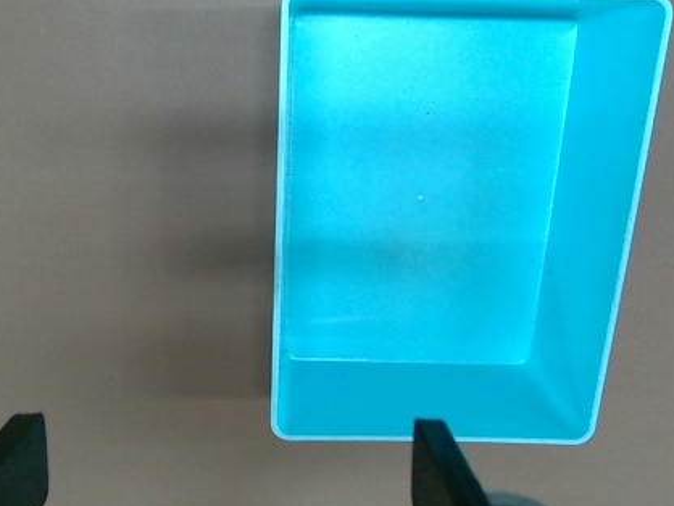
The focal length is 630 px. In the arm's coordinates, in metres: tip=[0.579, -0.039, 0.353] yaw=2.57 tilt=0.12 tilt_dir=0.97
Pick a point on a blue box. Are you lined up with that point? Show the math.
Blue box: at (610, 223)
Where the gripper would land: (260, 178)
Error right in the picture ~ 0.247 m
Error up in the picture ~ -0.018 m
Picture right, in the arm's axes = (cos(yaw), sin(yaw)) = (cos(2.57), sin(2.57)) = (-0.841, 0.541)
Picture up, in the arm's axes = (-sin(yaw), cos(yaw)) = (-0.541, -0.841)
Move = error right * picture right + error up * picture up = 0.247 * (-0.841, 0.541) + (-0.018) * (-0.541, -0.841) = (-0.198, 0.149) m
Goal = tip + move = (0.579, -0.039) + (-0.198, 0.149) = (0.381, 0.110) m
Length of the move = sqrt((-0.198)**2 + 0.149**2) = 0.248 m
Lined up (within 0.02 m)? 0.248 >= 0.02, so no
